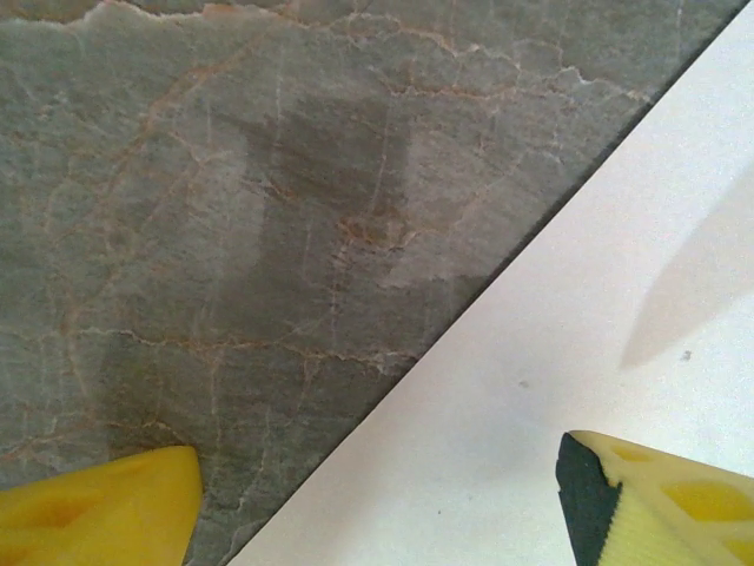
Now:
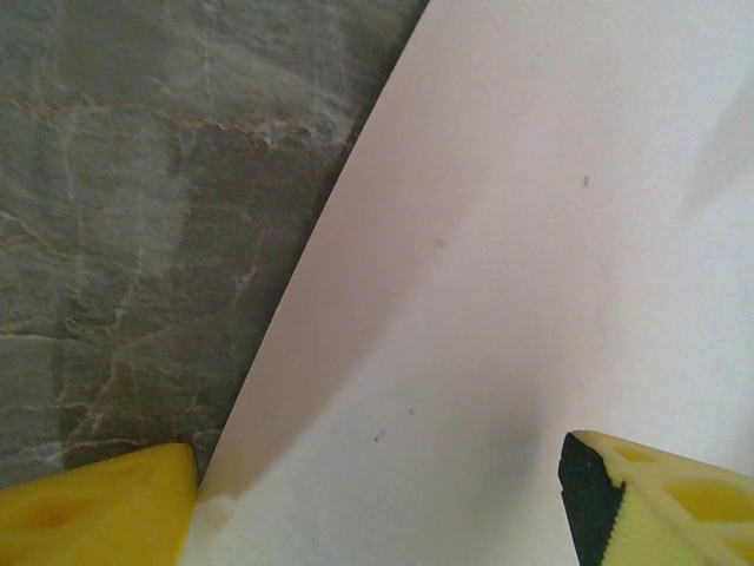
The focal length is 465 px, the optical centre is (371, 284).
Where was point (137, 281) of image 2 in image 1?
[259, 477]
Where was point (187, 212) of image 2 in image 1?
[306, 425]
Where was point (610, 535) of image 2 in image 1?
on the gripper
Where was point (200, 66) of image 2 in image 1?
[328, 311]
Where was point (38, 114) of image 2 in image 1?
[195, 352]
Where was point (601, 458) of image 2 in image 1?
on the gripper
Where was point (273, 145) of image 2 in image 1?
[384, 372]
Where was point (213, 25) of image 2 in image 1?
[342, 279]
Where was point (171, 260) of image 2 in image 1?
[289, 461]
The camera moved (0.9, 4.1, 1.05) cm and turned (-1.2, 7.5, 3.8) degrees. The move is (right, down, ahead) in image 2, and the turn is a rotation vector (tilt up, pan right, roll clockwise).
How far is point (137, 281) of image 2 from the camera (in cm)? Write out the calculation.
In image 1: (259, 477)
Lens distortion: small
Corrected for the turn = (259, 477) rotated by (1.2, -7.5, -3.8) degrees = (207, 482)
Parallax in y = 482 − 281 = 201 px
Pixels from centre = 482 − 284 = 198 px
Depth = (focal length × move down − pixels from centre × move ahead) ÷ parallax = (465 × 4.1 − 198 × 1.05) ÷ 201 = (1906.5 − 207.9) ÷ 201 = 1698.6 ÷ 201 = 8.5 cm
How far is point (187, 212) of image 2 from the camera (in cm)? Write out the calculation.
In image 1: (306, 425)
Lens distortion: small
Corrected for the turn = (306, 425) rotated by (1.2, -7.5, -3.8) degrees = (253, 424)
Parallax in y = 424 − 212 = 212 px
Pixels from centre = 424 − 284 = 140 px
Depth = (focal length × move down − pixels from centre × move ahead) ÷ parallax = (465 × 4.1 − 140 × 1.05) ÷ 212 = (1906.5 − 147) ÷ 212 = 1759.5 ÷ 212 = 8.3 cm
